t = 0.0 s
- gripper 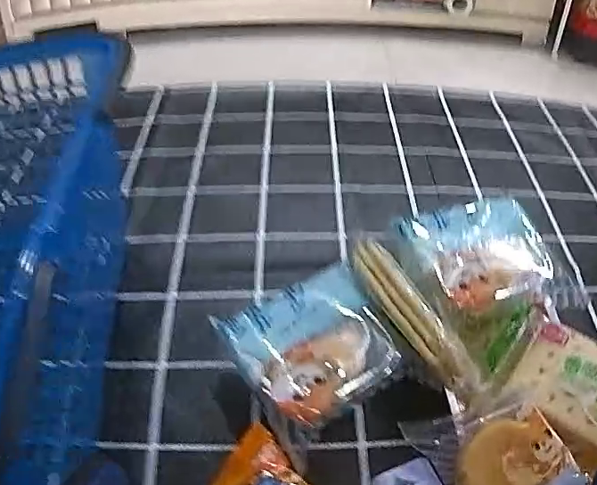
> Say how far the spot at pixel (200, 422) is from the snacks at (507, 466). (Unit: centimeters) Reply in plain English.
approx 14.7 cm
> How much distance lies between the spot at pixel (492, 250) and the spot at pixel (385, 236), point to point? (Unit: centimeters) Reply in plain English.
I get 8.5 cm.
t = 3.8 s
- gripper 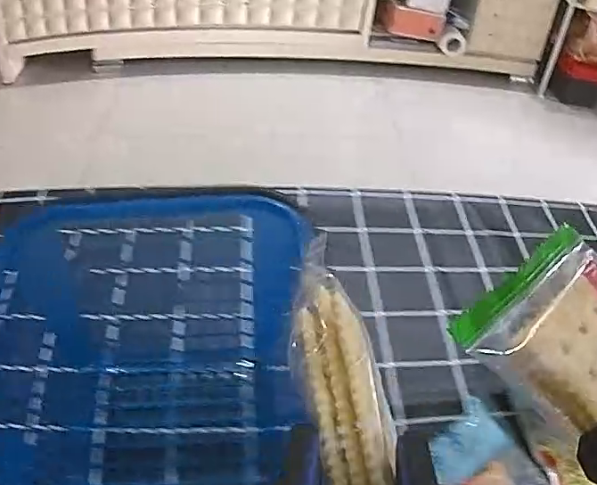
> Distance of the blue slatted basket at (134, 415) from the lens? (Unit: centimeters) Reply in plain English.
Roughly 34.0 cm from the viewpoint.
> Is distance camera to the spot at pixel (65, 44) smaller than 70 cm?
no
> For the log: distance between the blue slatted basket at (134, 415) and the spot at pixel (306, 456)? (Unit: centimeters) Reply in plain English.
The distance is about 27.1 cm.
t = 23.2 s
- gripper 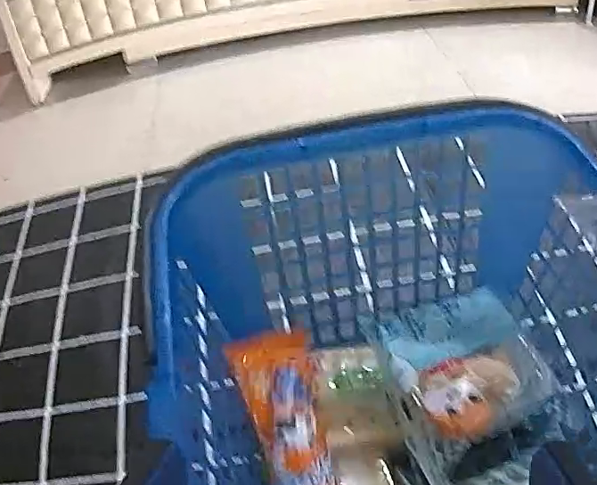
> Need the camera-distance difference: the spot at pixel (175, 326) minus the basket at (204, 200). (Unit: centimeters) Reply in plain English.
Just about -4.5 cm.
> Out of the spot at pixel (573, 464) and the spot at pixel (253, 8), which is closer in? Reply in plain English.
The spot at pixel (573, 464) is the nearer one.
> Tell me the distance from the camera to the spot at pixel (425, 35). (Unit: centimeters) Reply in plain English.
Somewhere near 146.8 cm.
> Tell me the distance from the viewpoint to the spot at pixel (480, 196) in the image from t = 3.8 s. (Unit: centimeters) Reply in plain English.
I'd say 53.3 cm.
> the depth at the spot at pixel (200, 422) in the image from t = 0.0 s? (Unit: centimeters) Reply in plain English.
25.6 cm, roughly.
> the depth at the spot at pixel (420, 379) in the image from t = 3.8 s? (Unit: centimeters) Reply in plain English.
I'd say 37.5 cm.
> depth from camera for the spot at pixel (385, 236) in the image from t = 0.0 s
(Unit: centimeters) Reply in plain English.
I'd say 34.6 cm.
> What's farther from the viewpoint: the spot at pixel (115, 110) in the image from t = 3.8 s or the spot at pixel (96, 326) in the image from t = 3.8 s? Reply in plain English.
That's the spot at pixel (115, 110) in the image from t = 3.8 s.
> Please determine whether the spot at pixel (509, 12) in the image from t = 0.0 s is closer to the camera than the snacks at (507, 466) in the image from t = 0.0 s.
no
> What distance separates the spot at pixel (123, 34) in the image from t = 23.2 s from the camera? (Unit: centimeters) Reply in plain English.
Its depth is about 142.2 cm.
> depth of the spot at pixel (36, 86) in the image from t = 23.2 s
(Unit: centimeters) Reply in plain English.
Somewhere near 147.3 cm.
